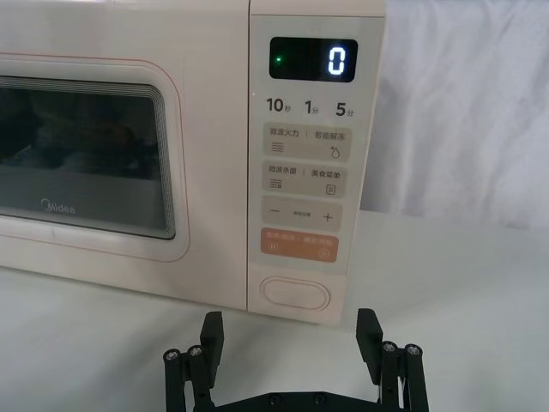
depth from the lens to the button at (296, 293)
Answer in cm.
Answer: From where the picture was taken, the button at (296, 293) is about 27.9 centimetres away.
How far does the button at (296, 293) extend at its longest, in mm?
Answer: From one end to the other, the button at (296, 293) is roughly 58 millimetres.
